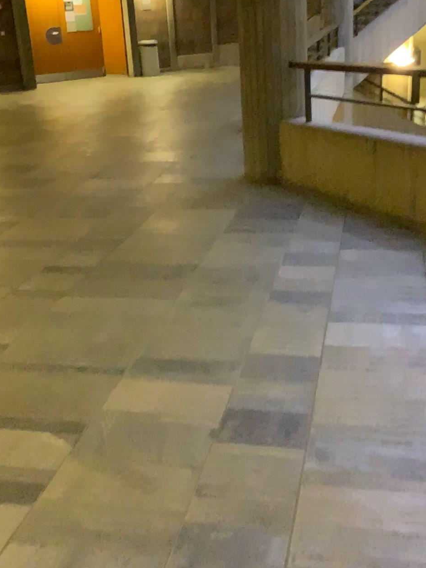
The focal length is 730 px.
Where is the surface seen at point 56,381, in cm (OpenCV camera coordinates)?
(-62, 38, 289)

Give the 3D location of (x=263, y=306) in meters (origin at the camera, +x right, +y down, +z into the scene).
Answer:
(0.24, 0.10, 3.46)

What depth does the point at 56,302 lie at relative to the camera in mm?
3619

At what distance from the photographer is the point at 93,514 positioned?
6.98 feet

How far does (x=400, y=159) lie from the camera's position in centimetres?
445

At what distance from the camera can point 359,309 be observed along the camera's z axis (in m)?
3.34

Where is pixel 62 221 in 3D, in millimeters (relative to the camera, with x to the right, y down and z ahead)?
(-1015, -426, 4886)

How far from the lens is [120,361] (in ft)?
9.92

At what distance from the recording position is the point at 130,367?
2.96 meters

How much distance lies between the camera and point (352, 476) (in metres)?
2.21

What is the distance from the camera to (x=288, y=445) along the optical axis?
2386 millimetres

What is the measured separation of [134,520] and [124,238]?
8.57 feet

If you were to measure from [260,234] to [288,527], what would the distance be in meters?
2.64

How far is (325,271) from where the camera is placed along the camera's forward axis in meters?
3.82
